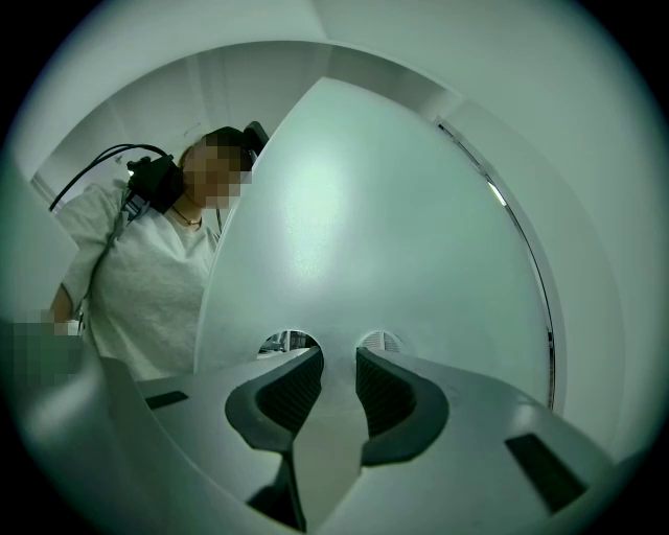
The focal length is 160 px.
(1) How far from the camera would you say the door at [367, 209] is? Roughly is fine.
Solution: 0.14 meters.
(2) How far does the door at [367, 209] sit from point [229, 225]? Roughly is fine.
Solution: 0.13 meters.
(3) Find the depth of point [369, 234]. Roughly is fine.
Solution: 0.13 meters.
